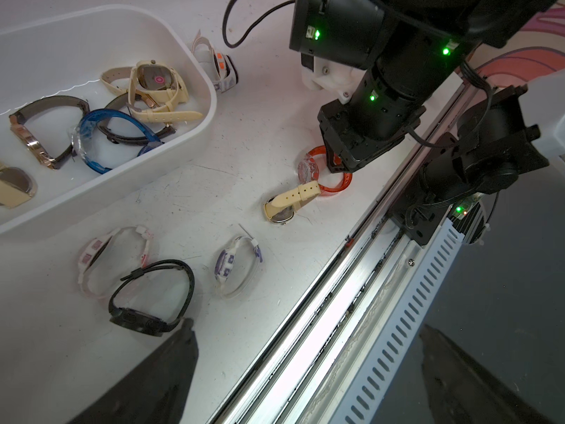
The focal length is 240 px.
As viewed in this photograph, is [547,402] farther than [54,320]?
Yes

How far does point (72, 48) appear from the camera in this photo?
267 mm

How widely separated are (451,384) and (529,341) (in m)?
0.398

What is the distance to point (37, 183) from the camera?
0.264 m

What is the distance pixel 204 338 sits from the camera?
25.2 centimetres

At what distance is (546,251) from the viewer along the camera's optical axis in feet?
1.163

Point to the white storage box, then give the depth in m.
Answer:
(185, 154), 0.270 m

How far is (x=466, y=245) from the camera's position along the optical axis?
13.08 inches

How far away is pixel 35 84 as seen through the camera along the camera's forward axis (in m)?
0.271

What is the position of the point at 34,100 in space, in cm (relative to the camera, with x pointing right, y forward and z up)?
(-26.4, 28.0, 11.2)

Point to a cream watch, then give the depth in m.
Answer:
[287,200], 0.251 m

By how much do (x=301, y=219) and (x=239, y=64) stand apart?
0.230 m

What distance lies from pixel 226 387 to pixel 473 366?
0.242 m

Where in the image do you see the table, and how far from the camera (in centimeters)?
(222, 154), 30.7 centimeters

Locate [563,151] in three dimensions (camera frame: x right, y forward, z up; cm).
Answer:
(26.0, 19.3, 5.2)

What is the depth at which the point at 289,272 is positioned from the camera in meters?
0.284

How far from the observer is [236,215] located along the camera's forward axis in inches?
11.41

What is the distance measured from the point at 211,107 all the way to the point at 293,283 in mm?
201

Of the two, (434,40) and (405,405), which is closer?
(434,40)

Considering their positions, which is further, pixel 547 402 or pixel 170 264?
pixel 547 402
